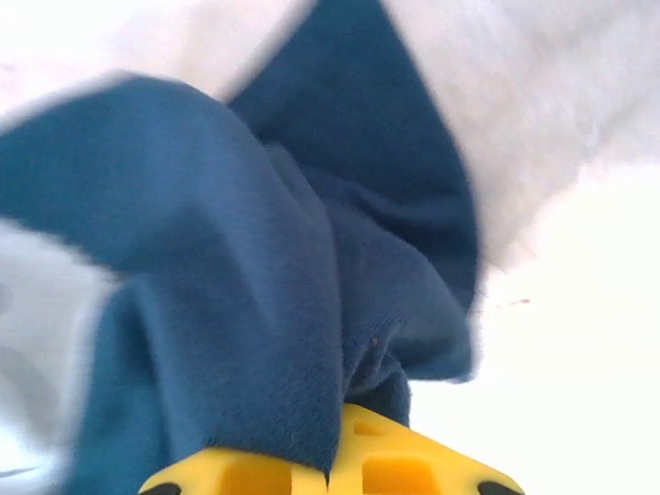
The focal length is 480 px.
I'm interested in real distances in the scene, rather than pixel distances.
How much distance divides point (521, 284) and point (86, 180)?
0.147m

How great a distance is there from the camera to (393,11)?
0.173 m

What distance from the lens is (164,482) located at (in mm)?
63

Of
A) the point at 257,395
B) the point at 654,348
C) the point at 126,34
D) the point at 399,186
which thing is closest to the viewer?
the point at 257,395

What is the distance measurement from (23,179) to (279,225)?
10.4 centimetres

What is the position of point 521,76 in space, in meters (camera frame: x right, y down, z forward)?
(0.062, -0.055, 0.154)

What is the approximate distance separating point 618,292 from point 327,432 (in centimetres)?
11.8

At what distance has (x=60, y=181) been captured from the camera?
0.492 feet

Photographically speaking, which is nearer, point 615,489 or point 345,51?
point 615,489

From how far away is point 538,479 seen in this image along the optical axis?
0.551 feet

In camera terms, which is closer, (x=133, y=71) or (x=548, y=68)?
(x=548, y=68)

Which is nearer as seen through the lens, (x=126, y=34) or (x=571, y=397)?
(x=571, y=397)

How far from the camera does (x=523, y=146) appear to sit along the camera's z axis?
156 millimetres

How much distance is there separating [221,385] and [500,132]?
127 mm

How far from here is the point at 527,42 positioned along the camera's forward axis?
15.1cm

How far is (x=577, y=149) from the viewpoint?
0.485 ft

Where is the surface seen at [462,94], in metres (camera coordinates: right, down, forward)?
(0.046, -0.052, 0.164)

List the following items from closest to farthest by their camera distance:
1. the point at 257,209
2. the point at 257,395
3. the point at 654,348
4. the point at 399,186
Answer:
the point at 257,395 → the point at 257,209 → the point at 654,348 → the point at 399,186

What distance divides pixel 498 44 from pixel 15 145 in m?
0.160

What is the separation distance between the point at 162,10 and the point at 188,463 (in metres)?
0.235

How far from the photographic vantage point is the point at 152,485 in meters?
0.062

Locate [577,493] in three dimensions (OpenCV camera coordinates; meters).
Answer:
(0.084, 0.084, 0.161)

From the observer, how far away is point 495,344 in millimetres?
170
